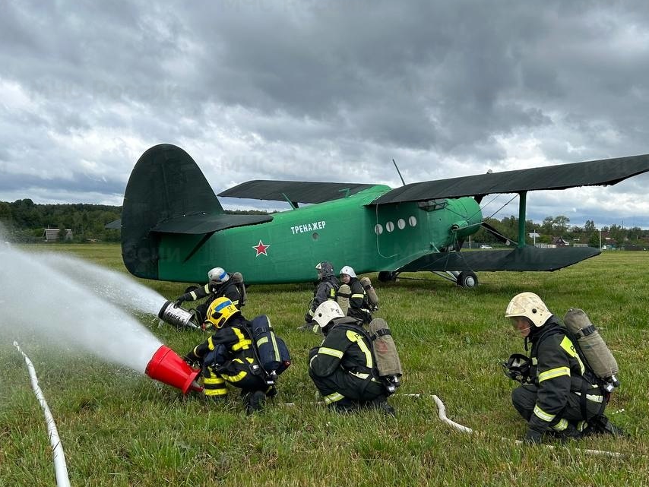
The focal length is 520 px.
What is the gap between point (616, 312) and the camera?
12627 millimetres

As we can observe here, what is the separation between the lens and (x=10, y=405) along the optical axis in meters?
6.02

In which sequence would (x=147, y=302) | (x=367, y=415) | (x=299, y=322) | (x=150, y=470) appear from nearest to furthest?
1. (x=150, y=470)
2. (x=367, y=415)
3. (x=299, y=322)
4. (x=147, y=302)

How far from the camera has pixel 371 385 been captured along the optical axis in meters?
6.00

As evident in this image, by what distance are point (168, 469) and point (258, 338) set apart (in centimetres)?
225

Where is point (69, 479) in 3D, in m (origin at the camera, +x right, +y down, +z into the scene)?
(-2.04, 1.89, 4.18)

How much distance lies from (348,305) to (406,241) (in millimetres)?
9706

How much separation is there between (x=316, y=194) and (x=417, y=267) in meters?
6.67

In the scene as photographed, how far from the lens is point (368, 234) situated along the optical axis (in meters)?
19.7

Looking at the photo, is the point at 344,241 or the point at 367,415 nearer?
the point at 367,415

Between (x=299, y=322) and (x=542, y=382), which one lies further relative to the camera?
(x=299, y=322)

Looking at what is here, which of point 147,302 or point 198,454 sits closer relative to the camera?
point 198,454

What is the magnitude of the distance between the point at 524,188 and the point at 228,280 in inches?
473

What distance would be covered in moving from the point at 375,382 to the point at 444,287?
14.6m

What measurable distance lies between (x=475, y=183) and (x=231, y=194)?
12.9m

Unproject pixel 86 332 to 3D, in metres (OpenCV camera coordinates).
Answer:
(-4.09, 1.54, 8.98)

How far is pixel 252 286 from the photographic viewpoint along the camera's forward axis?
68.8 ft

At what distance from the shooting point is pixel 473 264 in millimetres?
19064

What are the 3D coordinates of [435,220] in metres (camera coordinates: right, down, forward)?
(4.70, -0.94, 22.05)

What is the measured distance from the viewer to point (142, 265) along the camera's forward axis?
14838 mm

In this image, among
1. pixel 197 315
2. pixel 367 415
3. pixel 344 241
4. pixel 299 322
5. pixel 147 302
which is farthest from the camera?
pixel 344 241

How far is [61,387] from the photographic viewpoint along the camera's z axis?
6.96m

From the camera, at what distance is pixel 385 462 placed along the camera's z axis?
4434mm
